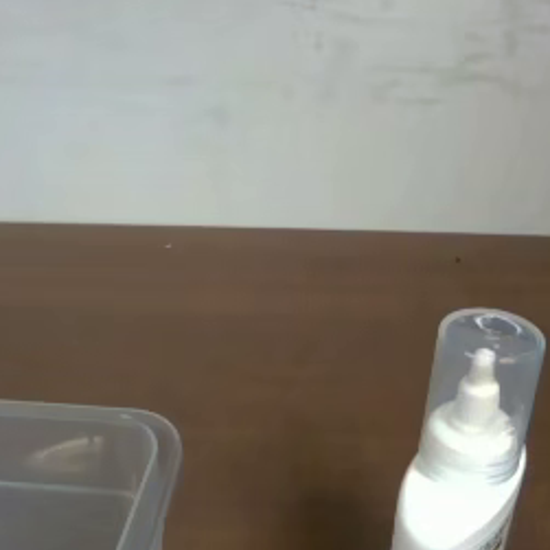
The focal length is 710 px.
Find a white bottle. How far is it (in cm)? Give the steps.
Pixel: (463, 478)
Edges: (398, 498), (507, 524)
Apparent size = √((507 - 398)² + (524 - 498)²) = 112 px
True size ≈ 3.4 cm
Distance = focal length × true size / apparent size = 710 × 3.4 / 112 = 21.6 cm
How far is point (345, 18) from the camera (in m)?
0.54
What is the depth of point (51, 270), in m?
0.55
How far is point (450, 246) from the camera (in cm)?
60.2
